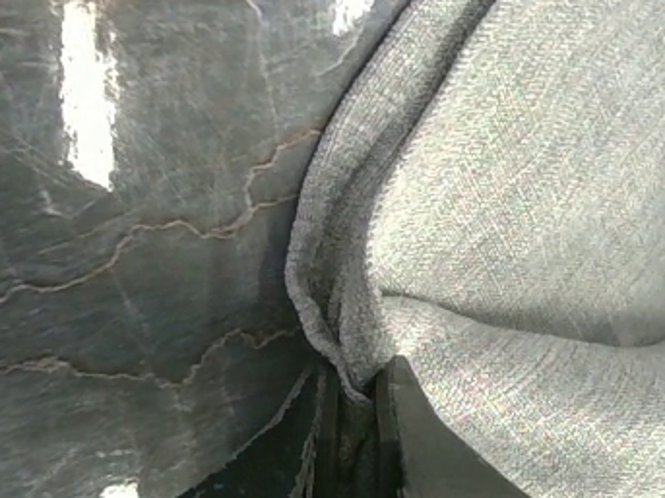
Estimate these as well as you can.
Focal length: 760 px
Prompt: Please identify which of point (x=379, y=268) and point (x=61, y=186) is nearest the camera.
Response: Point (x=61, y=186).

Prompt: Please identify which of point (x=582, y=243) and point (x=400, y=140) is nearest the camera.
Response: Point (x=400, y=140).

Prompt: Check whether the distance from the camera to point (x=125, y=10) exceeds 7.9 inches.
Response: No.

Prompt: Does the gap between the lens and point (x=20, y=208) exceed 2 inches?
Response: Yes.

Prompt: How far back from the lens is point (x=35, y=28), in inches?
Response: 4 inches.

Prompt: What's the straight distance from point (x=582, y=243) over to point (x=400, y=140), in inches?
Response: 3 inches.

